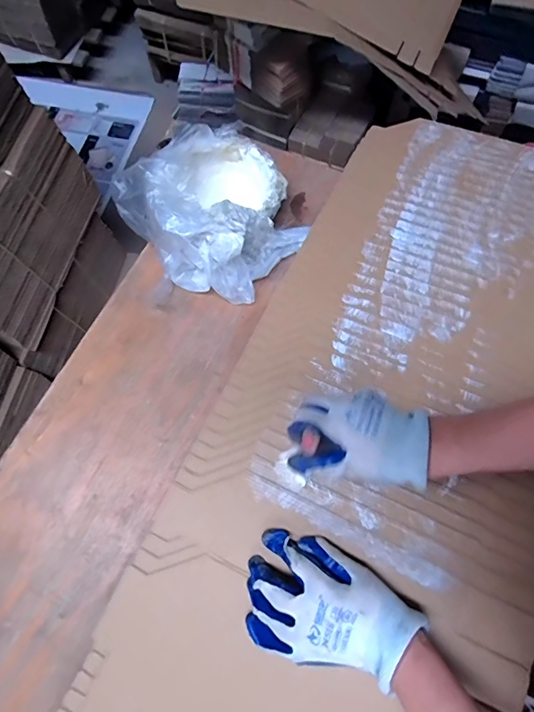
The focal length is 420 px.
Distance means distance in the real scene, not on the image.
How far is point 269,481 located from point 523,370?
0.357 meters

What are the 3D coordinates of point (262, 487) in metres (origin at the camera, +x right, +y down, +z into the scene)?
(-0.005, 0.154, 0.489)

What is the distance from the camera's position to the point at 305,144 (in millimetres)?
1224

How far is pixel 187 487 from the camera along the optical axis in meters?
0.495

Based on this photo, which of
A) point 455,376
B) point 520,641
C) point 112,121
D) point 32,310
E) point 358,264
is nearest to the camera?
point 520,641

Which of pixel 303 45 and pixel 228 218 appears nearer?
pixel 228 218

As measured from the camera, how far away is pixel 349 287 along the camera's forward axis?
60.3 cm

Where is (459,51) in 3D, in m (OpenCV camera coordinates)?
(0.628, -0.992, 1.359)

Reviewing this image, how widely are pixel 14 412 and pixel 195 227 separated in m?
0.775

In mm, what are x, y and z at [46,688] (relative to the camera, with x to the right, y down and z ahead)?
(-267, 403, 505)

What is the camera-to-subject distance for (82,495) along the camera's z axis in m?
0.570

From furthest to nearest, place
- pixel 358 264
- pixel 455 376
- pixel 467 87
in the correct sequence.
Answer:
pixel 467 87 > pixel 358 264 > pixel 455 376

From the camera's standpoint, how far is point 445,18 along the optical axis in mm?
1176

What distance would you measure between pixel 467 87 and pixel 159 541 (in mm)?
1729

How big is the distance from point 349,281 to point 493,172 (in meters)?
0.345

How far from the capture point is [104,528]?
555mm

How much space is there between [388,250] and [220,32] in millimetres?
856

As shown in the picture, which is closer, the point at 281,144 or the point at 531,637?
the point at 531,637

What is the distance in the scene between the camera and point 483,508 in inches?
18.49

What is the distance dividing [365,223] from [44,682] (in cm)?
75.4

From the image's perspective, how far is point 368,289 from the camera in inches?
23.65

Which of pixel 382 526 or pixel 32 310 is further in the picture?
pixel 32 310

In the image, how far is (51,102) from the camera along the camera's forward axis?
1.811 m
